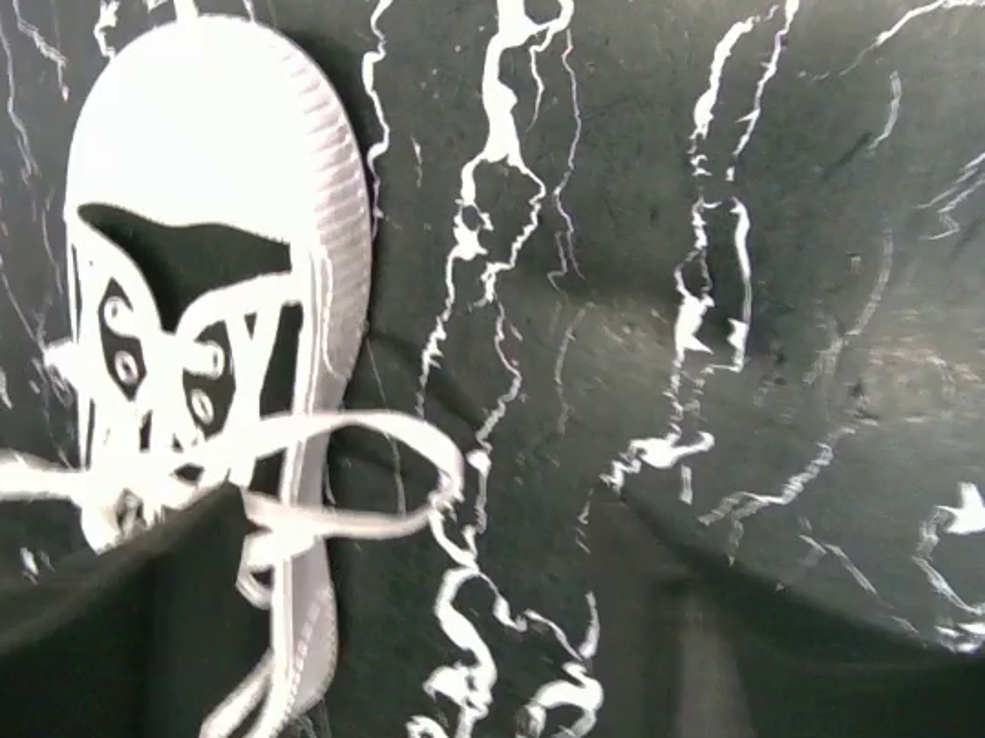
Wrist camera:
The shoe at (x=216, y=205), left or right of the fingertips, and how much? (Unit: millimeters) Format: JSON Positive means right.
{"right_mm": -51}
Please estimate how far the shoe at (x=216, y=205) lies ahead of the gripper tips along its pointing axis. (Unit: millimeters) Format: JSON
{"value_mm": 87}
